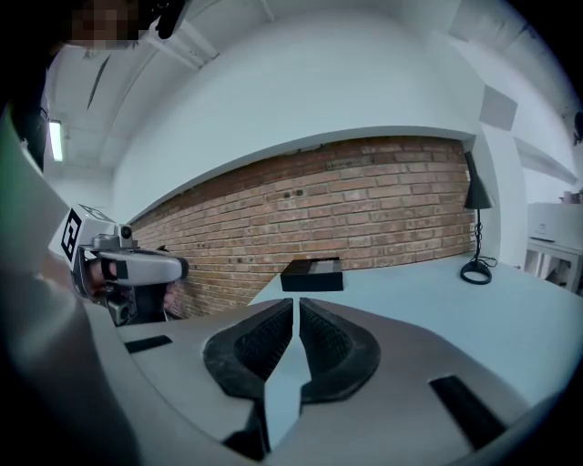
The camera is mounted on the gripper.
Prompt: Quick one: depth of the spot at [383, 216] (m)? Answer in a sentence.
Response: From the lens, the spot at [383, 216] is about 0.620 m away.

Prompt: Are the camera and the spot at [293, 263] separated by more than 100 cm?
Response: No.

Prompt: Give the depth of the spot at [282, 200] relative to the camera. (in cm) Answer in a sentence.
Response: From the viewpoint of this photo, the spot at [282, 200] is 75.4 cm away.

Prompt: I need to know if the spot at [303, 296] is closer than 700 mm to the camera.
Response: Yes.

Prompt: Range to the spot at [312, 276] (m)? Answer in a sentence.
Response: The spot at [312, 276] is at a depth of 0.530 m.

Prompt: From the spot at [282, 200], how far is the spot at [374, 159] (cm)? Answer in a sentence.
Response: The estimated distance from the spot at [374, 159] to the spot at [282, 200] is 54.1 cm.

